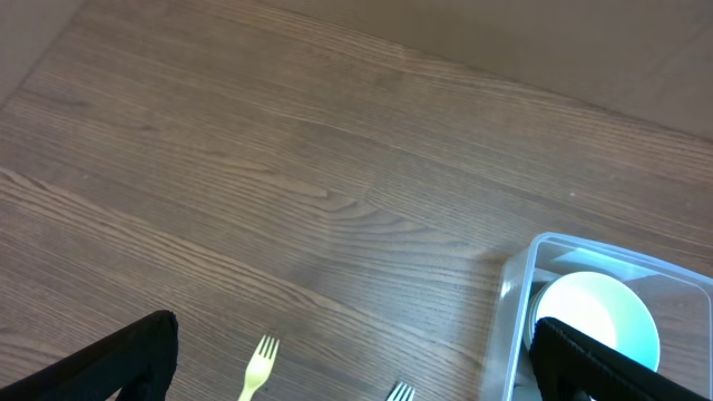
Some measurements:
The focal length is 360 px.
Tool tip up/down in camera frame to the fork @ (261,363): down
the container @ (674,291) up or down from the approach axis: down
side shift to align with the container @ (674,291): 32.2cm right
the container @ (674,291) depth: 36.5cm
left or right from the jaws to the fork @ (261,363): left
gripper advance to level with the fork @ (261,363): 20.7cm
